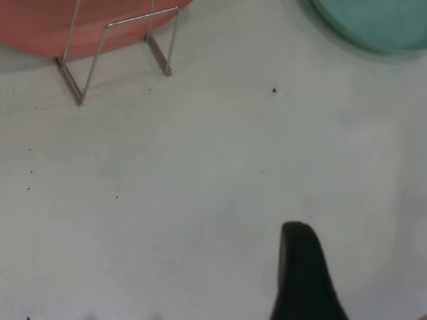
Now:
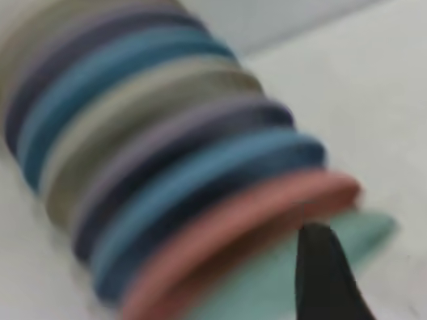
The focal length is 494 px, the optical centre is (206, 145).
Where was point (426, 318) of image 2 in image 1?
[288, 97]
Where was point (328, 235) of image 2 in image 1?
on the gripper
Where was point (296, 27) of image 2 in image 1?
out of view
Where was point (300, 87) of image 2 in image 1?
out of view
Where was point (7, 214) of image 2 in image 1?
out of view
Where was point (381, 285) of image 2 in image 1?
[253, 63]
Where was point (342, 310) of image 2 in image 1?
on the gripper
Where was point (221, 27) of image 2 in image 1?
out of view
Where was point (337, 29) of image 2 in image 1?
out of view
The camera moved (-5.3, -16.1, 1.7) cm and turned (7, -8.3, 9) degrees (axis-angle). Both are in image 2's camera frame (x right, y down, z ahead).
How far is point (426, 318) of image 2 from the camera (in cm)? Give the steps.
Same point in image 1: (288, 97)
Lens distortion: small
Corrected for the turn = (288, 97) rotated by (-7, 8.3, -9) degrees = (359, 138)
Parallax in y = 138 − 318 = -180 px
Pixels from centre = 138 − 145 = -7 px
Depth = (focal length × move down − pixels from centre × move ahead) ÷ parallax = (494 × (-16.1) − (-7) × 1.7) ÷ (-180) = (-7953.4 − (-11.9)) ÷ (-180) = -7941.5 ÷ (-180) = 44.1 cm
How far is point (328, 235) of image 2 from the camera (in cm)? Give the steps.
Same point in image 1: it moves with the camera, so can't triangulate
Estimated depth ≈ 11.6 cm
